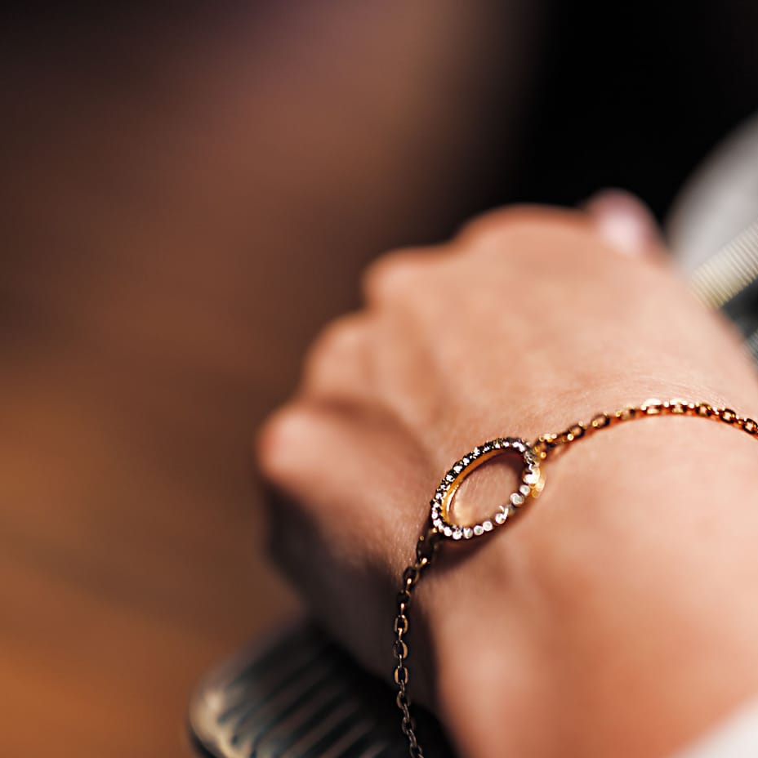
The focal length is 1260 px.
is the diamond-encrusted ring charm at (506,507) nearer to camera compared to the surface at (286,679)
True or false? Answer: True.
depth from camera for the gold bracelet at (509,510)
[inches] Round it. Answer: Approx. 7 in.
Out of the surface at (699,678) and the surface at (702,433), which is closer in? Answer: The surface at (699,678).
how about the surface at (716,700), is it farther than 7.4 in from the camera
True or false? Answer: False.
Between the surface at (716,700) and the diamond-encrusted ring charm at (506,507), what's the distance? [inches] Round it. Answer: Approx. 2 in.
